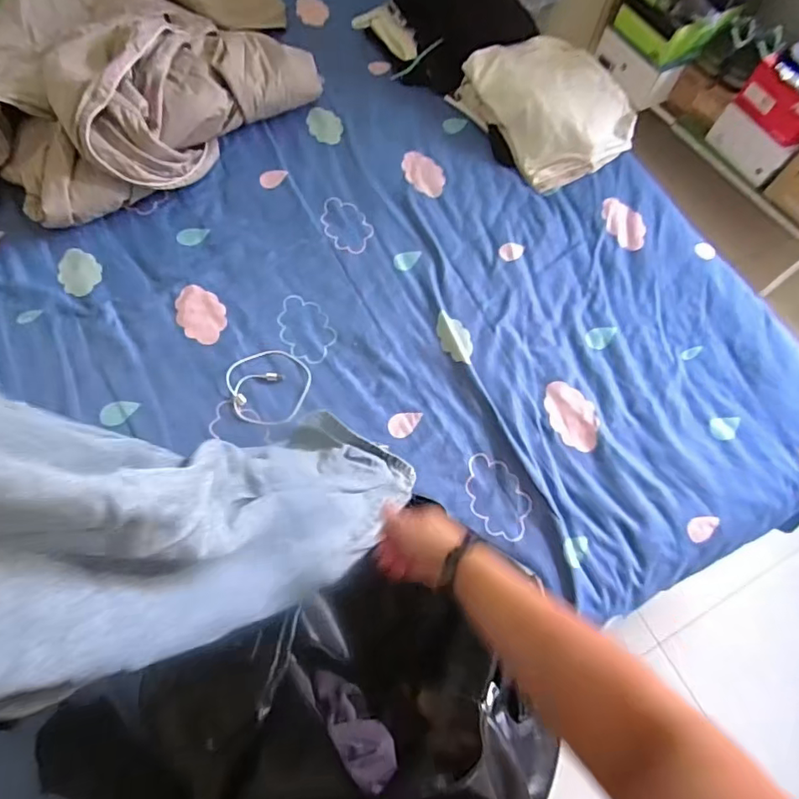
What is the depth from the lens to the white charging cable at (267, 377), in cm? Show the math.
Edges: (225, 383), (311, 383)
Real size parallel to the image plane ≈ 14.6 cm
Apparent size = 311 − 225 = 86 px
Focal length ≈ 530 px
Distance from the camera = focal length × real size ÷ apparent size = 530 × 14.6 ÷ 86 = 90.0 cm
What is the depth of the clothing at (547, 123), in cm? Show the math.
Edges: (493, 45), (598, 170)
Real size parallel to the image plane ≈ 34.9 cm
Apparent size = √((598 − 493)² + (170 − 45)²) = 163 px
Distance from the camera = focal length × real size ÷ apparent size = 530 × 34.9 ÷ 163 = 113.5 cm
